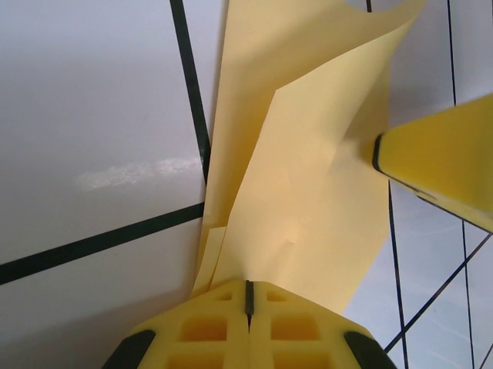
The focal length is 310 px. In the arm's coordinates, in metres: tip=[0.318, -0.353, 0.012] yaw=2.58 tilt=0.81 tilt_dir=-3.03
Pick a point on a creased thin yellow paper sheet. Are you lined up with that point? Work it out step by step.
Creased thin yellow paper sheet: pixel (298, 201)
Spot straight below the gripper: (242, 293)
Gap right in the image ≈ 0.022 m
Gap up in the image ≈ 0.028 m
Image right, in the arm's axes = (cos(yaw), sin(yaw)) = (cos(2.58), sin(2.58)) = (-0.846, 0.533)
Image up, in the arm's axes = (-sin(yaw), cos(yaw)) = (-0.533, -0.846)
Move = gap right × image right + gap up × image up = 0.022 × (-0.846, 0.533) + 0.028 × (-0.533, -0.846) = (-0.034, -0.012) m
Goal = tip + move = (0.318, -0.353) + (-0.034, -0.012) = (0.284, -0.365) m
Distance to move = √((-0.034)² + (-0.012)²) = 0.036 m
Lined up (within 0.02 m)? 0.036 ≥ 0.02, so no
